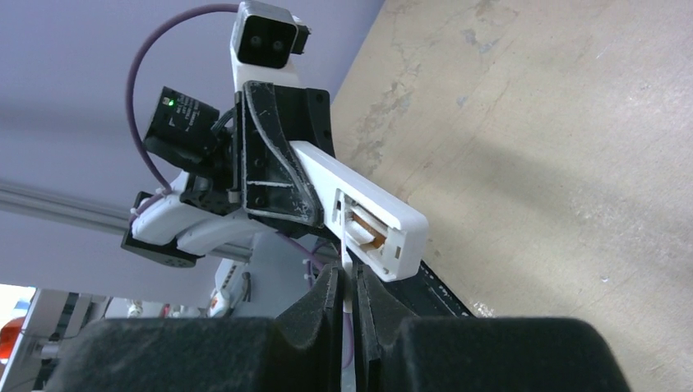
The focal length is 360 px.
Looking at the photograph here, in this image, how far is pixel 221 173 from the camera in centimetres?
38.3

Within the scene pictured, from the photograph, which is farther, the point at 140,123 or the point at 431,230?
the point at 140,123

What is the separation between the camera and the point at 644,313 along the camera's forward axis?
23.3cm

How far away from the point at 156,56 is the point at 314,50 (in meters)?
0.28

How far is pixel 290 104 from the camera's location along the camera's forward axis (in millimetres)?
289

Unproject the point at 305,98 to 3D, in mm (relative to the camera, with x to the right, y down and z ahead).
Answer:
(-33, -79, 289)

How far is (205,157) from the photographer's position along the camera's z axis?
35.8cm

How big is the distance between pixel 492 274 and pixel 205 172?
11.96 inches

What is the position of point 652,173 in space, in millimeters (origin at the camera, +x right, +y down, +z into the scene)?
(223, -16, 252)

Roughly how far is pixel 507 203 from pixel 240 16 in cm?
28.3

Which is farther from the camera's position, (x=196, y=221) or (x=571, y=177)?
(x=196, y=221)

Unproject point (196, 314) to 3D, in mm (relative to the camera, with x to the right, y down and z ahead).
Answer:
(-434, 342, 1029)

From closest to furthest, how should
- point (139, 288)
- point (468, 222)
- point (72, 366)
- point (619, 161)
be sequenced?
1. point (72, 366)
2. point (619, 161)
3. point (468, 222)
4. point (139, 288)

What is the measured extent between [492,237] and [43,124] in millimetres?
697

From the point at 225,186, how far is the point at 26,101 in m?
0.43

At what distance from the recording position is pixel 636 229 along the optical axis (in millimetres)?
250

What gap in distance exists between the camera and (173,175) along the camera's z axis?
700 millimetres

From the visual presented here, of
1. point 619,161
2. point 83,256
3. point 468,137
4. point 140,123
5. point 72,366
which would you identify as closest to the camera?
point 72,366

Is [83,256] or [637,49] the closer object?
[637,49]

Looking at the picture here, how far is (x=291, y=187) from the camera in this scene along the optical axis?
24.6cm

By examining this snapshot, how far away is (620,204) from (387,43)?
18.27 inches

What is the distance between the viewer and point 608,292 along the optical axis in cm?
25.3

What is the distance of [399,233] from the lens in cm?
16.7
